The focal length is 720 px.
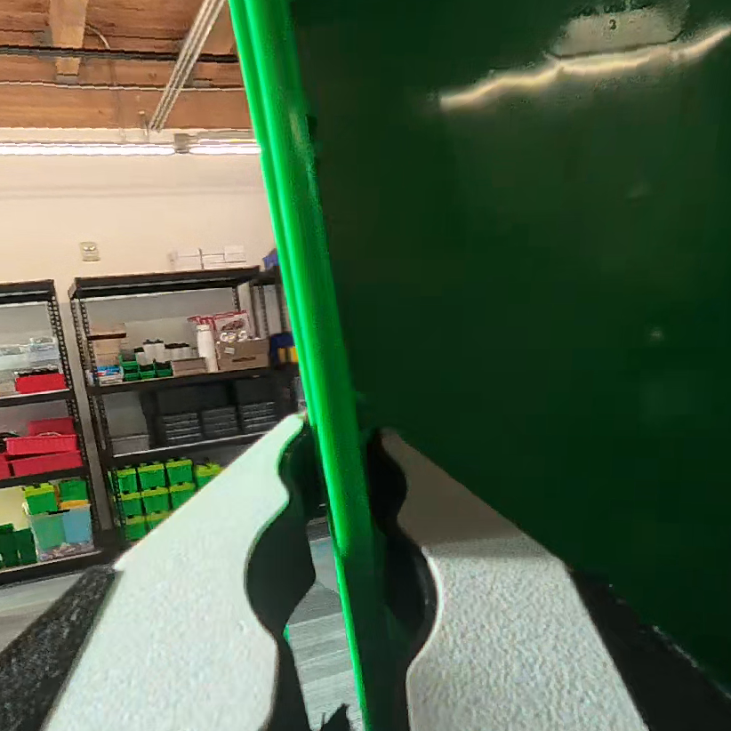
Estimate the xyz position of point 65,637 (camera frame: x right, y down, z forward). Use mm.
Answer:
(-35, 32, 78)

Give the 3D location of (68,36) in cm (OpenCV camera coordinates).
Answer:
(-178.8, -187.1, 468.1)

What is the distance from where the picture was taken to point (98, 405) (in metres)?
4.759

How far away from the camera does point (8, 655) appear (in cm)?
7.6

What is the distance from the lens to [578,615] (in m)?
0.085

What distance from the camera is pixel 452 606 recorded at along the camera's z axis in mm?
85

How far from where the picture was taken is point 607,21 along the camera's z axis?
8.12 inches

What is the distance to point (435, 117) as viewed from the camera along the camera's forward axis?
0.642 ft

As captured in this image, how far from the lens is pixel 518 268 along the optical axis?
197 millimetres

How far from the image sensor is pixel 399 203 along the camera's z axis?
0.192m

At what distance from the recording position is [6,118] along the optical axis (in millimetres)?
5146

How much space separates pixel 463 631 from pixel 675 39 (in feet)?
0.602

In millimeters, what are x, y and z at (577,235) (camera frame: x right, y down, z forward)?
(55, -31, 201)
